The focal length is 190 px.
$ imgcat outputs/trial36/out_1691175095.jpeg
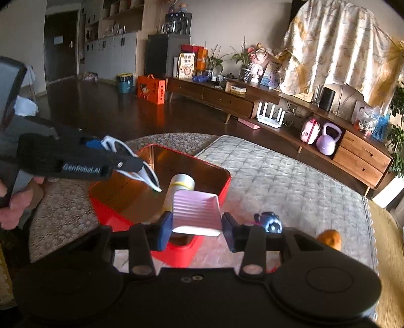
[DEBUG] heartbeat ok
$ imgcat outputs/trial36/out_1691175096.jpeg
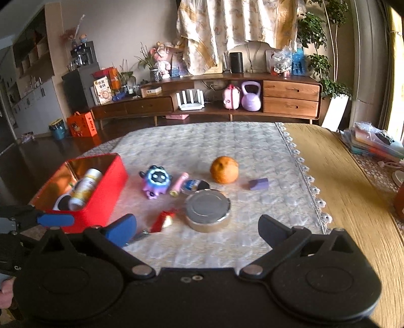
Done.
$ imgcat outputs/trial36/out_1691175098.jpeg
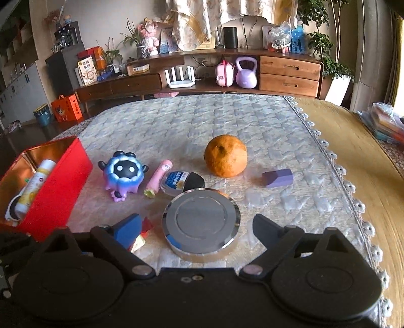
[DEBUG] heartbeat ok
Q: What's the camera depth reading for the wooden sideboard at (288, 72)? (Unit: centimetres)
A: 117.1 centimetres
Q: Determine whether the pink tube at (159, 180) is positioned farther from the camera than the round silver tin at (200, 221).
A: yes
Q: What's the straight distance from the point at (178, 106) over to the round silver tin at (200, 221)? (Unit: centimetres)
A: 33.2 centimetres
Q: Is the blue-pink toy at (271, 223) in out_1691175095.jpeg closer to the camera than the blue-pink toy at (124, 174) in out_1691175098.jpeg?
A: no
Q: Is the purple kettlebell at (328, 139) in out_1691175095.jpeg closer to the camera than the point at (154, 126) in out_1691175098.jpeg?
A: no
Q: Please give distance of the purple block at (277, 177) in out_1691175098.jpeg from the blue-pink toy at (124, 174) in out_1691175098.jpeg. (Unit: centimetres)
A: 18.0 centimetres
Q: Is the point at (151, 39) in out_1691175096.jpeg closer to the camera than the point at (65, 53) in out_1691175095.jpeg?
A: yes
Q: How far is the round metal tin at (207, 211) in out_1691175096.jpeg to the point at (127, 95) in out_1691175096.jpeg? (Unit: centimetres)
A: 209.7 centimetres
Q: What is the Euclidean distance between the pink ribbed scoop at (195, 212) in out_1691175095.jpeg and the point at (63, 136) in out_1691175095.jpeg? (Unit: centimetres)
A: 16.3 centimetres
